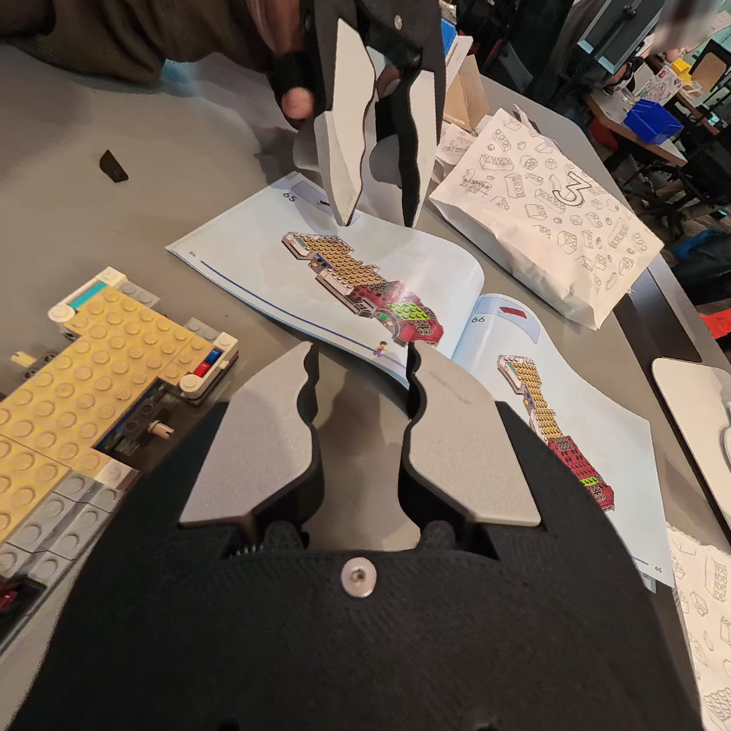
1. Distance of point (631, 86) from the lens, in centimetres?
290.5
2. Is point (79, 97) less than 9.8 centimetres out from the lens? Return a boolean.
False
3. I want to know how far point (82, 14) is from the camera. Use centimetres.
18.7
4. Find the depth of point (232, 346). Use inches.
5.6
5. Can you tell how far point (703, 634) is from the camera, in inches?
7.1
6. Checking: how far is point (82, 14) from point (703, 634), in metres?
0.527
